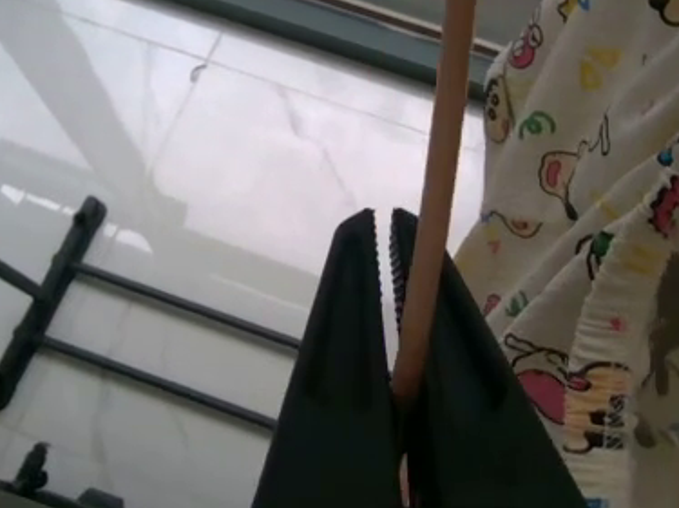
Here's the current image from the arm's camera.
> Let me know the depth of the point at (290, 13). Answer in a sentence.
The point at (290, 13) lies at roughly 1.31 metres from the camera.
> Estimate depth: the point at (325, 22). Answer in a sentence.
The point at (325, 22) sits 1.31 metres from the camera.
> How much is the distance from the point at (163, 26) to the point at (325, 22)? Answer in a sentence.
The real-world distance between the point at (163, 26) and the point at (325, 22) is approximately 0.39 metres.
